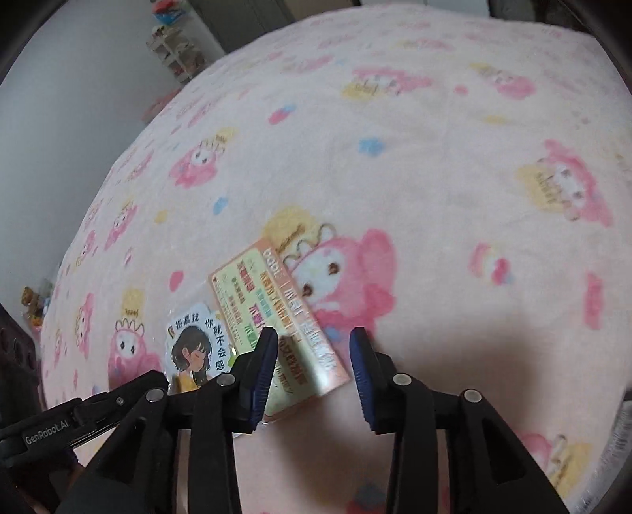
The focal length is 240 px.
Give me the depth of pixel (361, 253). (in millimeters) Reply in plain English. About 135 mm.
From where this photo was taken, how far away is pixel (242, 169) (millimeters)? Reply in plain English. It's 204 mm away.
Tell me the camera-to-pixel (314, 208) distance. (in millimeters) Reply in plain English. 157 mm, roughly.
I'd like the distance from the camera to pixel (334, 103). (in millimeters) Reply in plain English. Approximately 193 mm.
